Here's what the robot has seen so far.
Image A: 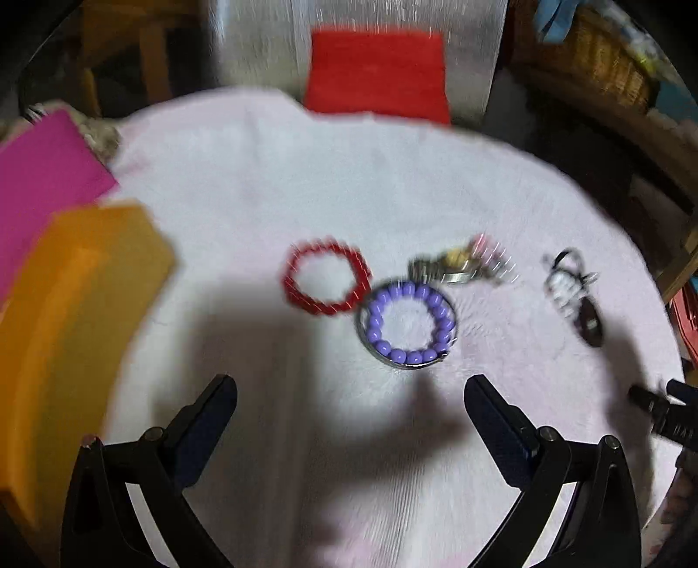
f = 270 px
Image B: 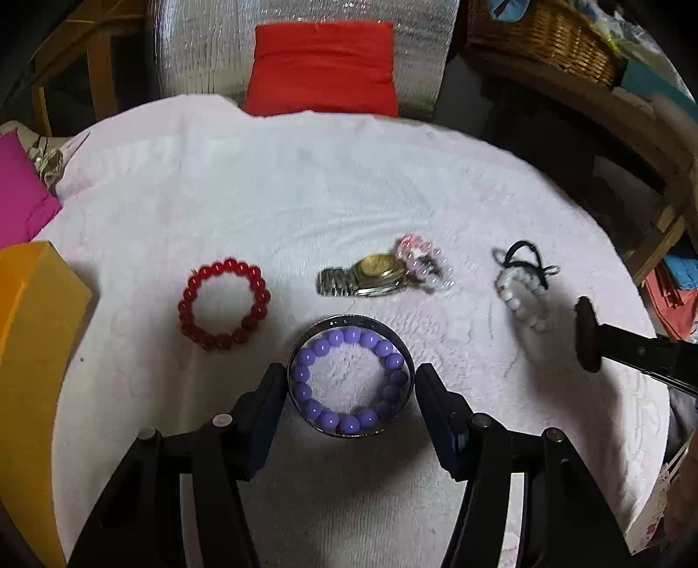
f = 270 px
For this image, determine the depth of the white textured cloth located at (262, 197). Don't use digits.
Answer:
twenty-two centimetres
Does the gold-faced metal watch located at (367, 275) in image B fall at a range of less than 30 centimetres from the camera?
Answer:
yes
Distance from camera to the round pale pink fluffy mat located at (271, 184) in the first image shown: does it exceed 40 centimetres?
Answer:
no
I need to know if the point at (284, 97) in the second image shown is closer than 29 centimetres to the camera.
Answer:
no
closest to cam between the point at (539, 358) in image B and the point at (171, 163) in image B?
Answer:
the point at (539, 358) in image B
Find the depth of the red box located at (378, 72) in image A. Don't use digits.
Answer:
fifty-three centimetres
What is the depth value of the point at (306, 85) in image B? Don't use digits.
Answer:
fifty-one centimetres
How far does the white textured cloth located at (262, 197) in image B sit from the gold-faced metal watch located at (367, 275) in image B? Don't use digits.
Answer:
thirteen centimetres
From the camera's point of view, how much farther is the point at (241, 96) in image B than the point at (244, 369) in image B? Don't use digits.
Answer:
fifty-three centimetres
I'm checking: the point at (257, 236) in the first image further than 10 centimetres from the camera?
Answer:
yes
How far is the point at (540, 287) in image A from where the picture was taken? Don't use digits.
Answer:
nineteen centimetres
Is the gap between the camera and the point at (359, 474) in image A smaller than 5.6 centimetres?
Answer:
no
